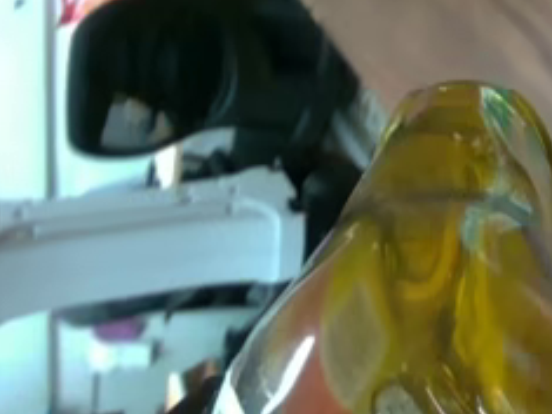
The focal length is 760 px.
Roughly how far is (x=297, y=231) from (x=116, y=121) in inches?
53.47

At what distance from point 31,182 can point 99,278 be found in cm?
270.3

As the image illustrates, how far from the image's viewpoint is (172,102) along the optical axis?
1.829 metres

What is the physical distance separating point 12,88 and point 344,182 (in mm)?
2529

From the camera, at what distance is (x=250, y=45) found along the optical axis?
5.496 ft

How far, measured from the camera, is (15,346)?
359.3 centimetres

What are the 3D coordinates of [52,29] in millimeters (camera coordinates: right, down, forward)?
(-741, -608, 2716)

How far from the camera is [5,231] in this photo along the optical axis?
443 millimetres

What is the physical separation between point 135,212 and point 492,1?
29.9cm

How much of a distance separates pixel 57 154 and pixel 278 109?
1.468 metres

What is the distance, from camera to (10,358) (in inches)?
142.21

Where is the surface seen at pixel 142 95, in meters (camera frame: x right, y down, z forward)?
(-0.292, -0.255, 1.787)

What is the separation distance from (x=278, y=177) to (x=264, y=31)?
1236mm

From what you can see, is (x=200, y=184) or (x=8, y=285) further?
(x=200, y=184)

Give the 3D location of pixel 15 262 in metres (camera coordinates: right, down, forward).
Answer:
(-0.133, 0.027, 0.436)

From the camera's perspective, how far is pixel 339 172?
1.643 ft

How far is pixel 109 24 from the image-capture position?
155.8cm

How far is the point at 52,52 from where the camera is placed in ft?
9.057

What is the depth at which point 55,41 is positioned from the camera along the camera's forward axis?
2.740m

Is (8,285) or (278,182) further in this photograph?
(278,182)
